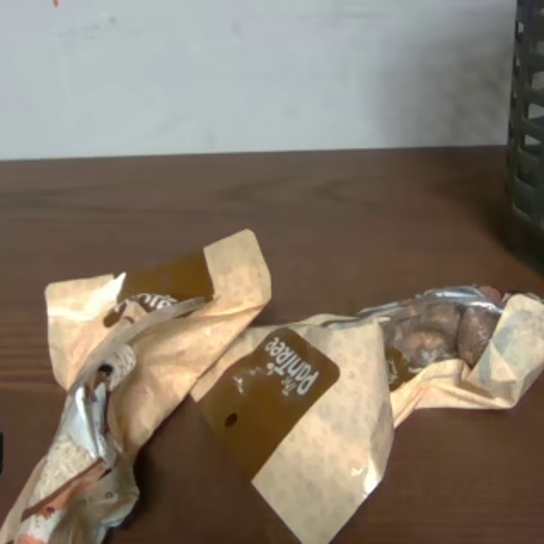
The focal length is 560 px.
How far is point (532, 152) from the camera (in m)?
0.415
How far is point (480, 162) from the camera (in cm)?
58.1
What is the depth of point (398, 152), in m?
0.610
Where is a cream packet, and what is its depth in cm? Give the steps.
Location: (294, 396)
Edges: (244, 472), (382, 355)
Apparent span = √((382 − 244)² + (472 − 355)²) = 181 px
Physical span ≈ 8.6 cm
Depth = focal length × physical span ÷ apparent span = 560 × 8.6 ÷ 181 = 26.6 cm
